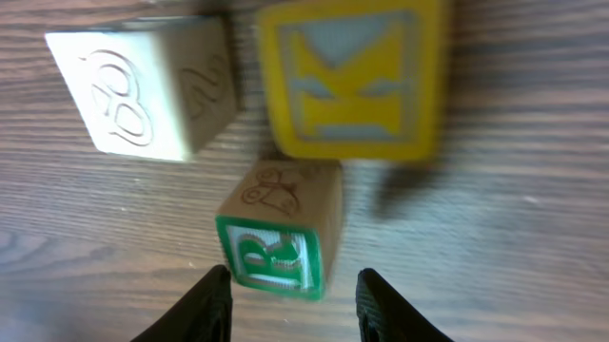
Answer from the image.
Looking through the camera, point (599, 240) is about 8.8 centimeters away.
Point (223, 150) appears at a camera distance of 11.0 centimeters.
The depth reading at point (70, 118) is 12.4 centimeters.
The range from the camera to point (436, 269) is 11.1 centimeters.
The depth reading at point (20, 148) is 14.4 centimeters.
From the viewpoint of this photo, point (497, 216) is 9.4 centimeters away.
